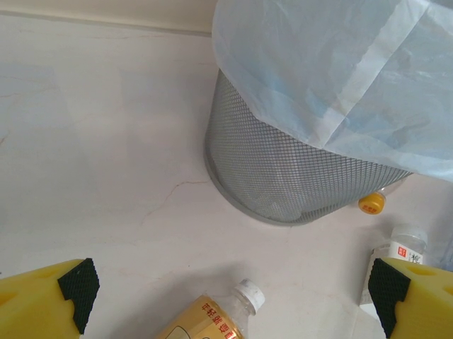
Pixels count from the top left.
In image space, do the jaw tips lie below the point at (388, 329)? No.
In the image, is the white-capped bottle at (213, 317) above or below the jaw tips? In the image, the white-capped bottle at (213, 317) is below the jaw tips.
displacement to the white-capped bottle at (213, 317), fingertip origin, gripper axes I'd say 0.5 inches to the left, 5.8 inches down and 3.5 inches forward.
